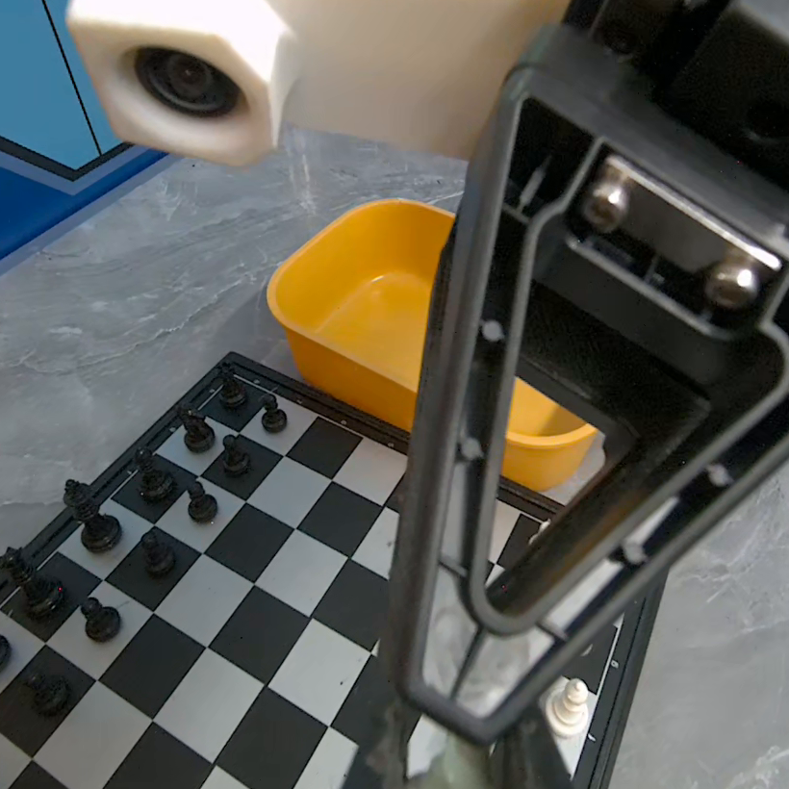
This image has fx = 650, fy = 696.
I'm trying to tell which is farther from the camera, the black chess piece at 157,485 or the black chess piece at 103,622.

black chess piece at 157,485

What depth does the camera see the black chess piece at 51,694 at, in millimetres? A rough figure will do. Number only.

301

